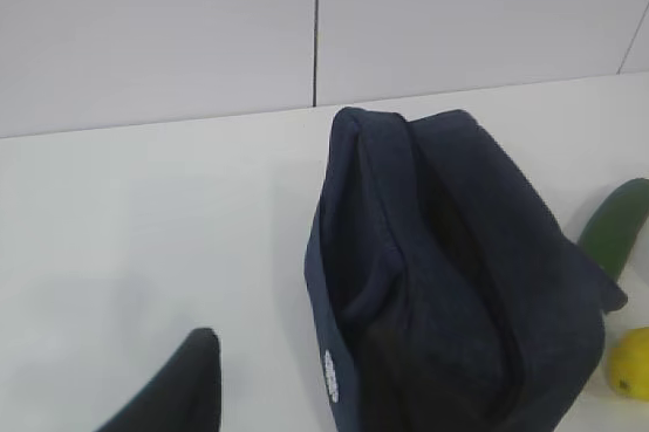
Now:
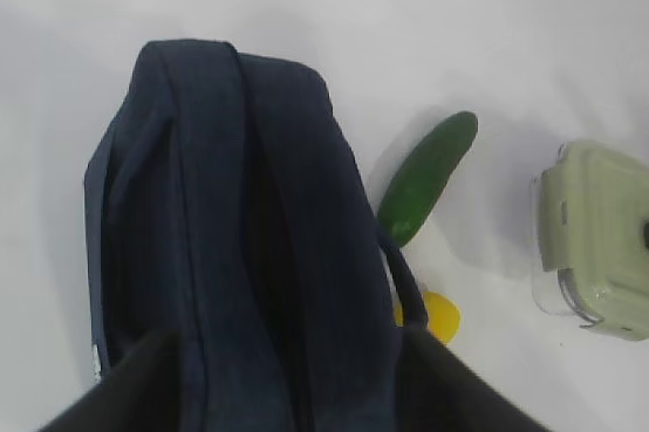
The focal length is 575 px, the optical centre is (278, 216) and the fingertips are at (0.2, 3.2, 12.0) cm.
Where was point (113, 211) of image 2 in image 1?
[327, 233]
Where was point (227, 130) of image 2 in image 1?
[399, 147]
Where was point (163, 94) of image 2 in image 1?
[349, 124]
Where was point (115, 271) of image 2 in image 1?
[333, 267]
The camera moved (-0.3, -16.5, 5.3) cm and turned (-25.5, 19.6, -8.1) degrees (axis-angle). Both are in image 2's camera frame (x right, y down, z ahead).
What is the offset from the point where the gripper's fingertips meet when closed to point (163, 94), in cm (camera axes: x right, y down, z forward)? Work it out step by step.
Match in image 1: (349, 124)
Lens distortion: small
With the camera's turn undone = (349, 124) rotated by (25.5, -19.6, 8.1) degrees = (178, -187)
Parallax in y = -187 - 94 = -281 px
Pixels from centre = -187 - 216 = -403 px
Depth = (focal length * move down - pixels from centre * move ahead) / parallax = (575 * (-16.5) - (-403) * 5.3) / (-281) = (-9487.5 - (-2135.9)) / (-281) = -7351.6 / (-281) = 26.2 cm
Right of the camera = (x - centre x) * depth / focal length = (163 - 278) * 26.2 / 575 = -5.2 cm
Down from the camera = (y - centre y) * depth / focal length = (94 - 216) * 26.2 / 575 = -5.6 cm
From the fingertips = (right, down, depth) - fingertips = (-5.2, -5.6, 26.2) - (0.2, 3.2, 12.0) = (-5.4, -8.8, 14.2) cm
Is that point where the fingertips would close? no
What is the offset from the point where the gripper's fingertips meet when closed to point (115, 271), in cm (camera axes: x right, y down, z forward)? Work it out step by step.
Match in image 1: (333, 267)
Lens distortion: small
With the camera's turn undone = (333, 267) rotated by (25.5, -19.6, 8.1) degrees = (139, -9)
Parallax in y = -9 - 271 = -280 px
Pixels from centre = -9 - 216 = -225 px
Depth = (focal length * move down - pixels from centre * move ahead) / parallax = (575 * (-16.5) - (-225) * 5.3) / (-280) = (-9487.5 - (-1192.5)) / (-280) = -8295 / (-280) = 29.6 cm
Right of the camera = (x - centre x) * depth / focal length = (115 - 278) * 29.6 / 575 = -8.4 cm
Down from the camera = (y - centre y) * depth / focal length = (271 - 216) * 29.6 / 575 = 2.8 cm
From the fingertips = (right, down, depth) - fingertips = (-8.4, 2.8, 29.6) - (0.2, 3.2, 12.0) = (-8.6, -0.4, 17.6) cm
Is that point where the fingertips would close? no
